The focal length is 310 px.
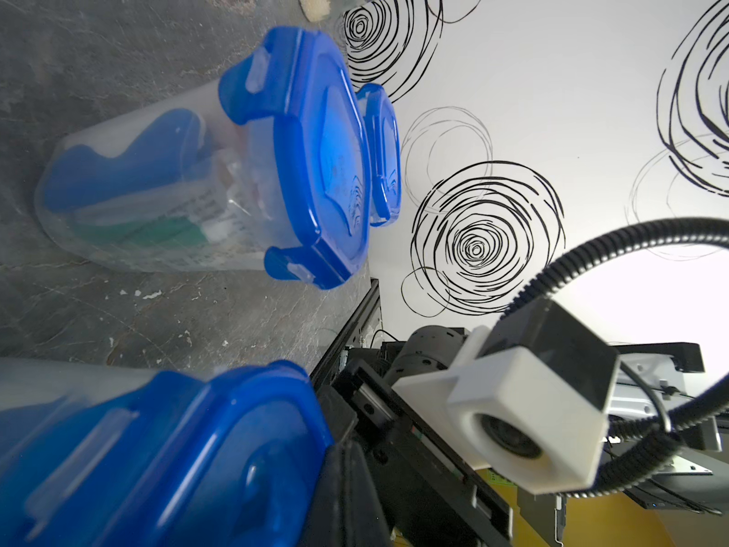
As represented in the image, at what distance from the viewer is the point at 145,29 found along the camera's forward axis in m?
0.192

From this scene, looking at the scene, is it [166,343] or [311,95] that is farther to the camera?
[166,343]

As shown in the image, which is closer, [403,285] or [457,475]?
[457,475]

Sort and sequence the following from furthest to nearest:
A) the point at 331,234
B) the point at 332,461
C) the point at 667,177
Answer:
the point at 667,177
the point at 331,234
the point at 332,461

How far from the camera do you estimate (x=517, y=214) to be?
2.186 feet

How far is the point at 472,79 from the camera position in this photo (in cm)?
62.1

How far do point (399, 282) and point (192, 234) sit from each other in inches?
26.37

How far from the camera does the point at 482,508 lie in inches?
5.65

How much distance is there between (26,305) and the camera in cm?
12.9

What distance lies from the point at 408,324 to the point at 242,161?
0.731m

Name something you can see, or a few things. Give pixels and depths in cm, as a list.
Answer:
- toiletry kits (143,208): 11.4 cm

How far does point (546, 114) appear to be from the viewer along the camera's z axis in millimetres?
609

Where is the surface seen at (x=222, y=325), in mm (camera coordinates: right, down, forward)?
(-122, 42, 252)

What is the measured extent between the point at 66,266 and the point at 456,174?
660mm

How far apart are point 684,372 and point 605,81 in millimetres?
496

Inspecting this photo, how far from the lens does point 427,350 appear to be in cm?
21.7

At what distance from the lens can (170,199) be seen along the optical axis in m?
0.110

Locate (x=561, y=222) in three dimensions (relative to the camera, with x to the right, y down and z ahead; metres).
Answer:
(0.394, -0.096, 0.651)
